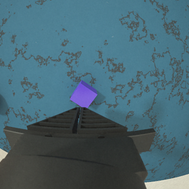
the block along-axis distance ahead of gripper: 0.051 m
